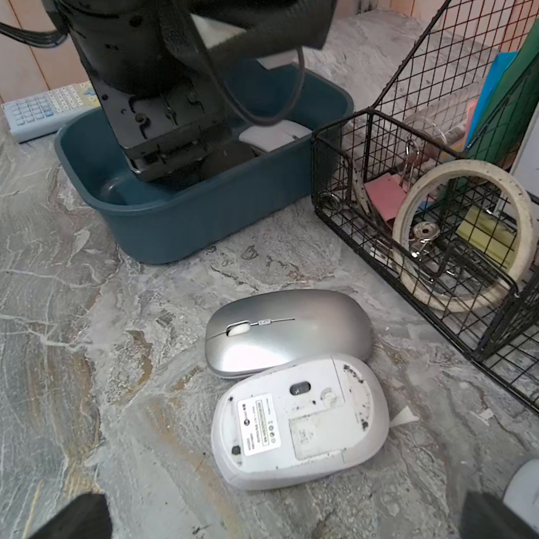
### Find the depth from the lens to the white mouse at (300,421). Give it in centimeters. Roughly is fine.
about 21cm

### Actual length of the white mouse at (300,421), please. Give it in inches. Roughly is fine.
about 4in

